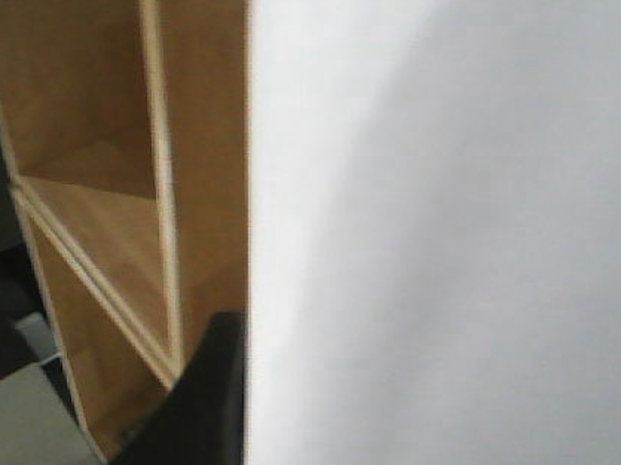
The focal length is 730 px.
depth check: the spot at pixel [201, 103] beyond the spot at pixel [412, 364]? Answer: yes
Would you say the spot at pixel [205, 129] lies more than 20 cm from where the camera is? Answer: yes
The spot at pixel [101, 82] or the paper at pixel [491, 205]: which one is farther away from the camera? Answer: the spot at pixel [101, 82]
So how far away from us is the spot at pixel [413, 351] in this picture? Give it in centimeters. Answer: 17.7 cm
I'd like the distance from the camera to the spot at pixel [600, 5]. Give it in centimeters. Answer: 13.6 cm
